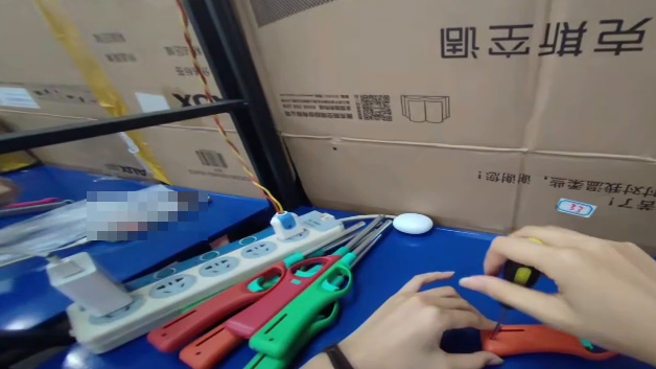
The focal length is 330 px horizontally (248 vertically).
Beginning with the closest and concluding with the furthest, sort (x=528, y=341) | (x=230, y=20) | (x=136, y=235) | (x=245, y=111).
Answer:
(x=528, y=341) → (x=230, y=20) → (x=245, y=111) → (x=136, y=235)

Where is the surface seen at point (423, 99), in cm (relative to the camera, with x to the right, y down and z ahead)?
(10.9, -13.0, 37.9)

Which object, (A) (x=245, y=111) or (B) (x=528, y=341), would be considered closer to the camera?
(B) (x=528, y=341)

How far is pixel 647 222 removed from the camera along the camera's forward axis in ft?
0.988

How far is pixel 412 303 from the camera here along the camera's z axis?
0.836ft

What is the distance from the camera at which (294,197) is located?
618 millimetres

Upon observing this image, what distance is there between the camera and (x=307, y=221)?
1.649ft

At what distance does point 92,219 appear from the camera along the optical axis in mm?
691

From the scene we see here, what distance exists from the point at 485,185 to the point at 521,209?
0.215ft

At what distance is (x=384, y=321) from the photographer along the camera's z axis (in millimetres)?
255

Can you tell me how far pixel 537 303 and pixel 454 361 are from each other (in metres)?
0.118

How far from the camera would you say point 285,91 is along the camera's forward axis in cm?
49.5

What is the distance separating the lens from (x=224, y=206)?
680 millimetres

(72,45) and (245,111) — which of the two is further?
(72,45)

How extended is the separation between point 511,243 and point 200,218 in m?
0.567

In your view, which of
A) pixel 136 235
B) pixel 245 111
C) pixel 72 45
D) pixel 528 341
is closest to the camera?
pixel 528 341

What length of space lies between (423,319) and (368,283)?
177 millimetres

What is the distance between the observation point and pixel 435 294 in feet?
0.887

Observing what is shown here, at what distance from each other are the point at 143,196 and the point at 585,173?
2.484 ft

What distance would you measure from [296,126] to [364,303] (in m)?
0.332

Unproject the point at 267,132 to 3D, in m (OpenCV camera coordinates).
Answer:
(-0.080, -0.099, 0.549)

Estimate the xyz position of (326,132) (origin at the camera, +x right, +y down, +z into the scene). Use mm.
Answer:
(2, -95, 498)

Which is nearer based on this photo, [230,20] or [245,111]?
[230,20]
